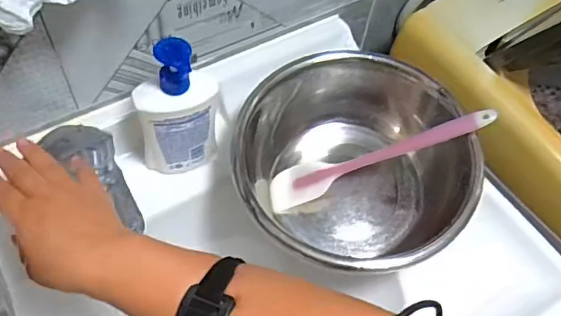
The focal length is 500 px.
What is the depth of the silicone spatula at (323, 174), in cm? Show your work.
Edges: (270, 200), (493, 109)
Real span ≈ 28.5 cm
Apparent span = √((493 - 270)² + (200 - 109)²) = 241 px
Distance = focal length · real span / apparent span = 500 · 28.5 / 241 = 59.1 cm
